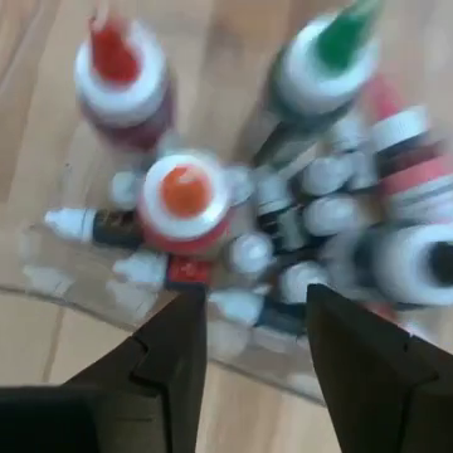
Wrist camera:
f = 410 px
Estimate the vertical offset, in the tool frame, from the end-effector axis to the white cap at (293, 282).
Down: 33 mm.
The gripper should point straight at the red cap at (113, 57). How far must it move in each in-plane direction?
Left: 40 mm, then up: 61 mm.
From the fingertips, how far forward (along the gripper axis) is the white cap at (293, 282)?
Roughly 69 mm.
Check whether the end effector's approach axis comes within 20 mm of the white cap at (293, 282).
No.
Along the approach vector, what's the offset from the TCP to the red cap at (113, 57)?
Roughly 29 mm.
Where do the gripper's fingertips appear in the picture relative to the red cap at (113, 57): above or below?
Below.
